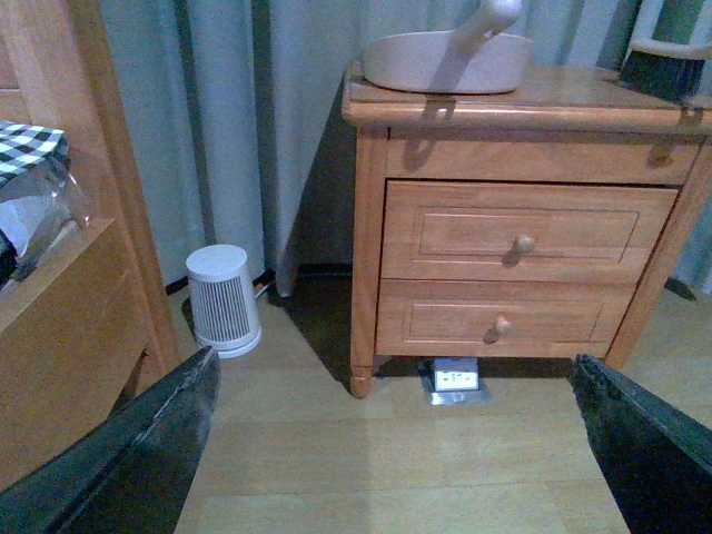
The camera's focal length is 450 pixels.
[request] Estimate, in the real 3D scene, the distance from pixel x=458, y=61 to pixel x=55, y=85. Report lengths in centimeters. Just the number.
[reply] 44.4
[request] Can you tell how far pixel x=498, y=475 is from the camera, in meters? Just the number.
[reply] 0.661
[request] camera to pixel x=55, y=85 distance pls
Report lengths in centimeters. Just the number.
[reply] 45.3
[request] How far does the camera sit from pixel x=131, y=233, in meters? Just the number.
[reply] 0.550
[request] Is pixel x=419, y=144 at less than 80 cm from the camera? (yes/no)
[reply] yes
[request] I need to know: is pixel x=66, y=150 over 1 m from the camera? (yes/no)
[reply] no
